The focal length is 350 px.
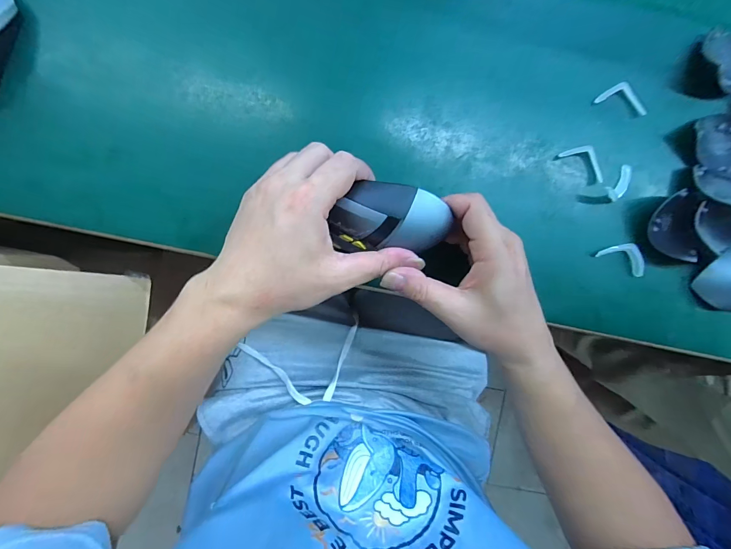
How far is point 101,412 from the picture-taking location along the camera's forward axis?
0.757ft

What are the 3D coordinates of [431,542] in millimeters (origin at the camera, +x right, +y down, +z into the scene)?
(51, 208, 270)

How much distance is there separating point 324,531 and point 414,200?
25.1cm

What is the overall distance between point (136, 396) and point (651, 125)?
0.489 meters

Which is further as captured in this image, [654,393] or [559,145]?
[654,393]

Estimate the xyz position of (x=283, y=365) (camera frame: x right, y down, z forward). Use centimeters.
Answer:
(-10.4, 11.5, 44.3)

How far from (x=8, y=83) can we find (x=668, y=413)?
817 millimetres

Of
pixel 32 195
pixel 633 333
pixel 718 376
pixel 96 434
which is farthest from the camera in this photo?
pixel 718 376

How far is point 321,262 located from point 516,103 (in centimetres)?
24.2

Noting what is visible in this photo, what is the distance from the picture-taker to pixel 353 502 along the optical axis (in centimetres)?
29.5

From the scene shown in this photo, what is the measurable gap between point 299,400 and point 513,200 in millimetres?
313

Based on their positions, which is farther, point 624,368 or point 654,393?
point 624,368

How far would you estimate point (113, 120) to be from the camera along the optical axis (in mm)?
304

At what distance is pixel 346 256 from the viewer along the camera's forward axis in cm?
25.0

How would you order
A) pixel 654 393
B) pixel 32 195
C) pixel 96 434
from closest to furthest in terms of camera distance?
pixel 96 434 → pixel 32 195 → pixel 654 393

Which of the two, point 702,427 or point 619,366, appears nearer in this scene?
point 702,427

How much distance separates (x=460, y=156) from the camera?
32.3 cm

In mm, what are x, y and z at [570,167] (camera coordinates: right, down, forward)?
(192, -101, 328)

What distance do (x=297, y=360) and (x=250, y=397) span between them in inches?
2.73

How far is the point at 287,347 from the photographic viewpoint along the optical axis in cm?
45.9

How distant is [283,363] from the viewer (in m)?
0.445

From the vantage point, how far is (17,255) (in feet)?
1.131

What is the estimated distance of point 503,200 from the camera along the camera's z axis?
12.91 inches
